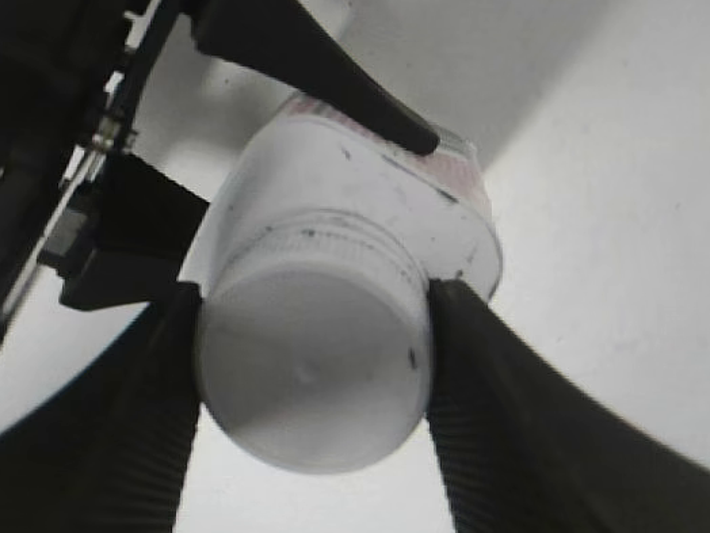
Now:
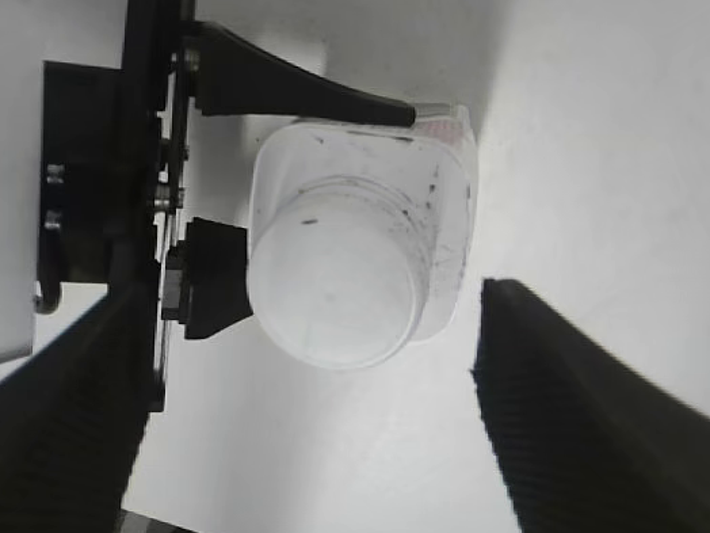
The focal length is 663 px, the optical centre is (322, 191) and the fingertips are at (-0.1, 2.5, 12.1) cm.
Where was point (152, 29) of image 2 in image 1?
out of view
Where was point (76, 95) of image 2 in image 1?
out of view
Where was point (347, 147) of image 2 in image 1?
[378, 178]
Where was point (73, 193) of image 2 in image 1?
out of view
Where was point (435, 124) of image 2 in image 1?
[453, 163]
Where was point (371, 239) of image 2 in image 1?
[386, 328]
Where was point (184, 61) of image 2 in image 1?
out of view
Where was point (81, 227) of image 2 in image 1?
out of view
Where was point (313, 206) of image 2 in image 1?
[325, 259]
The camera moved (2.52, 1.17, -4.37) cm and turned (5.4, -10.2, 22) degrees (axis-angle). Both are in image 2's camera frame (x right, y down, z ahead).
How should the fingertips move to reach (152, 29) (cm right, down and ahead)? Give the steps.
Match in image 1: out of view, so can't triangulate
Depth ≈ 18.0 cm
Right of the camera = (x − centre x) × depth ÷ focal length = (152 − 322) × 18.0 ÷ 663 = -4.6 cm
Down from the camera = (y − centre y) × depth ÷ focal length = (29 − 191) × 18.0 ÷ 663 = -4.4 cm
Offset = (right, down, depth) − fingertips = (-4.6, -4.4, 18.0) − (-0.1, 2.5, 12.1) = (-4.5, -6.9, 5.9) cm
Would the fingertips close on that exact spot? no
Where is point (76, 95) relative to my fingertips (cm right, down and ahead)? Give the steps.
Match in image 1: out of view, so can't triangulate
Depth ≈ 17.2 cm
Right of the camera = (x − centre x) × depth ÷ focal length = (76 − 322) × 17.2 ÷ 663 = -6.4 cm
Down from the camera = (y − centre y) × depth ÷ focal length = (95 − 191) × 17.2 ÷ 663 = -2.5 cm
Offset = (right, down, depth) − fingertips = (-6.4, -2.5, 17.2) − (-0.1, 2.5, 12.1) = (-6.3, -5.0, 5.1) cm
Would the fingertips close on that exact spot? no
